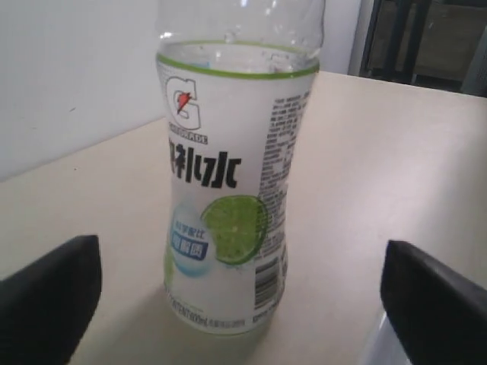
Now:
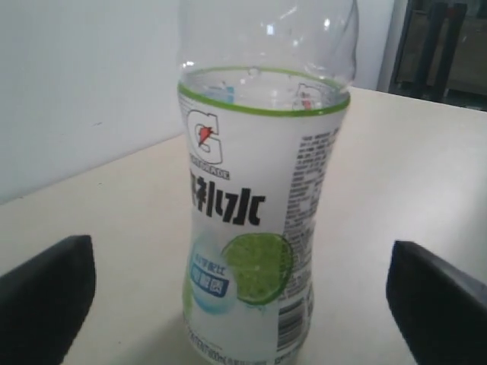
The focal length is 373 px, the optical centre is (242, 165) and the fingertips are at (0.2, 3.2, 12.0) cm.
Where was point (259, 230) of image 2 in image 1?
[235, 192]
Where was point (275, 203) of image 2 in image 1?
[250, 165]
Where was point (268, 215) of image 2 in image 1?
[245, 177]
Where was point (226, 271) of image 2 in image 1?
[205, 235]
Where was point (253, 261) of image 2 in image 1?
[230, 223]
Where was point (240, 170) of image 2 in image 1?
[218, 134]
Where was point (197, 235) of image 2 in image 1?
[177, 203]
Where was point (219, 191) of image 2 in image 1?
[198, 156]
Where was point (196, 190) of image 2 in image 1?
[175, 158]
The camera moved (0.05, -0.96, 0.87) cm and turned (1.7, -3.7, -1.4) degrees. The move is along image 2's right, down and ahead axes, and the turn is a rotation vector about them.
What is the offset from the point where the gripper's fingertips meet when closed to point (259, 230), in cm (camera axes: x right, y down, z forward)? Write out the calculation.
Same point in image 1: (235, 192)
Lens distortion: small
With the camera's turn undone = (235, 192) rotated by (-1.7, 3.7, 1.4) degrees = (258, 203)
Parallax in y = 203 - 230 = -27 px
Pixels from centre = 203 - 165 = 38 px
Depth = (focal length × move down - pixels from centre × move ahead) / parallax = (373 × (-0.96) - 38 × 0.87) / (-27) = (-358.08 - 33.06) / (-27) = -391.14 / (-27) = 14.5 cm
Right of the camera = (x - centre x) × depth / focal length = (259 - 242) × 14.5 / 373 = 0.7 cm
Down from the camera = (y - centre y) × depth / focal length = (230 - 165) × 14.5 / 373 = 2.5 cm
From the fingertips = (right, down, depth) - fingertips = (0.7, 2.5, 14.5) - (0.2, 3.2, 12.0) = (0.5, -0.7, 2.5) cm
Between the fingers? no
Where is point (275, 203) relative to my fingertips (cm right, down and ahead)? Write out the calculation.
Same point in image 1: (250, 165)
Lens distortion: small
With the camera's turn undone = (250, 165) rotated by (-1.7, 3.7, 1.4) degrees = (274, 177)
Parallax in y = 177 - 203 = -26 px
Pixels from centre = 177 - 165 = 12 px
Depth = (focal length × move down - pixels from centre × move ahead) / parallax = (373 × (-0.96) - 12 × 0.87) / (-26) = (-358.08 - 10.44) / (-26) = -368.52 / (-26) = 14.2 cm
Right of the camera = (x - centre x) × depth / focal length = (275 - 242) × 14.2 / 373 = 1.3 cm
Down from the camera = (y - centre y) × depth / focal length = (203 - 165) × 14.2 / 373 = 1.4 cm
From the fingertips = (right, down, depth) - fingertips = (1.3, 1.4, 14.2) - (0.2, 3.2, 12.0) = (1.1, -1.8, 2.2) cm
Between the fingers? no
